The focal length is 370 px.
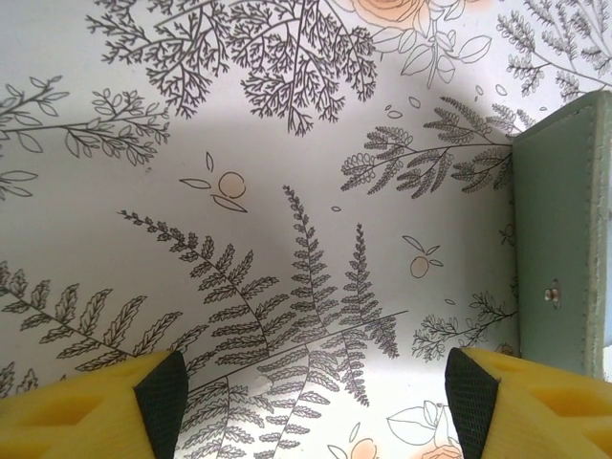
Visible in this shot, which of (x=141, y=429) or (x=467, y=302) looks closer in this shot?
(x=141, y=429)

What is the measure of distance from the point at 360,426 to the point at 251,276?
0.218 ft

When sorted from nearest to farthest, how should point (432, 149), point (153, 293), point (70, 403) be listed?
point (70, 403) → point (153, 293) → point (432, 149)

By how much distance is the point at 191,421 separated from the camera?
9.9 centimetres

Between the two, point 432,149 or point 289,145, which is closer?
point 289,145

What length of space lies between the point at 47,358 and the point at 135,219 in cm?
3.7

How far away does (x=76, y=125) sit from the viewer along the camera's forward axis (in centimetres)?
8.4

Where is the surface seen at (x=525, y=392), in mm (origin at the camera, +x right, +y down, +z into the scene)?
(39, 29, 66)

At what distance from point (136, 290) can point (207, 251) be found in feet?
0.065

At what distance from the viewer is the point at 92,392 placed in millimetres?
69

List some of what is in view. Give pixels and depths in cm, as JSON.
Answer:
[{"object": "holder", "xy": [559, 240], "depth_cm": 11.4}]

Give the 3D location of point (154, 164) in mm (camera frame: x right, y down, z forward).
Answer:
(-39, -16, 92)

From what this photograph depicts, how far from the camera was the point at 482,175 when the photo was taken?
0.148 m

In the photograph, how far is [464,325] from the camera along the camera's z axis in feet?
0.480

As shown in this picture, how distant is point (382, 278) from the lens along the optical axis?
12.7 centimetres

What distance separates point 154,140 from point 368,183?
0.066 m

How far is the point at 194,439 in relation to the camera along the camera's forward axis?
10.0cm

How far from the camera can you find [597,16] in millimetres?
181
